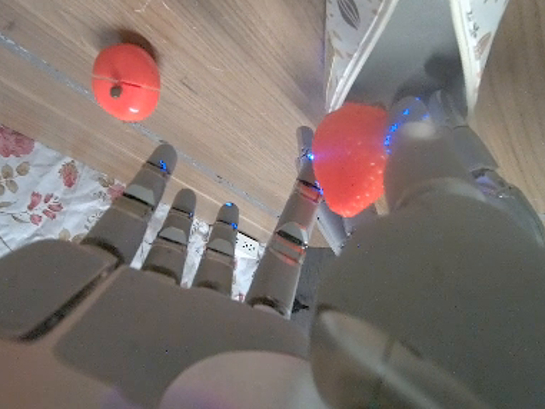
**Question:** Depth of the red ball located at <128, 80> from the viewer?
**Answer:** approx. 25.2 centimetres

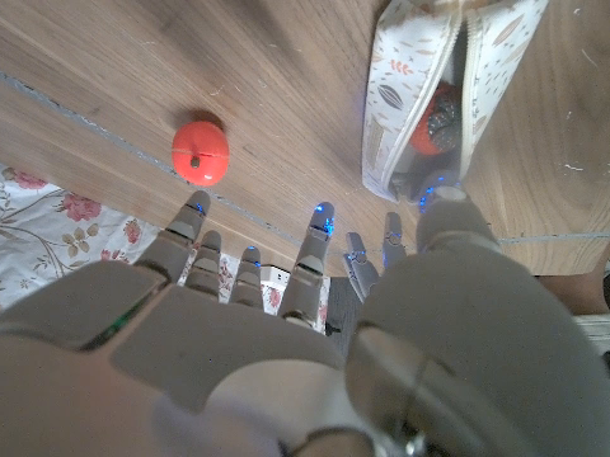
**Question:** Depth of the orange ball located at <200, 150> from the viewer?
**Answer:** approx. 26.1 centimetres

